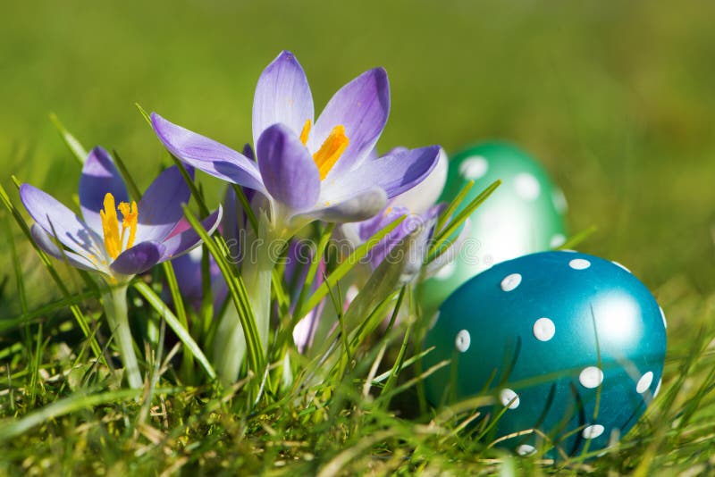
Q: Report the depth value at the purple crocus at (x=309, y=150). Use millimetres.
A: 241 mm.
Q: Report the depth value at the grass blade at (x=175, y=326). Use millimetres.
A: 244 mm.
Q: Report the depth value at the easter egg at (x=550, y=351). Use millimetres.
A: 243 mm.
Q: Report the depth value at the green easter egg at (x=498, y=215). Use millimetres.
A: 318 mm.
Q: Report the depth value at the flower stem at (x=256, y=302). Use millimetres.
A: 241 mm.
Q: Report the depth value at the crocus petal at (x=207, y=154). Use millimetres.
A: 223 mm.
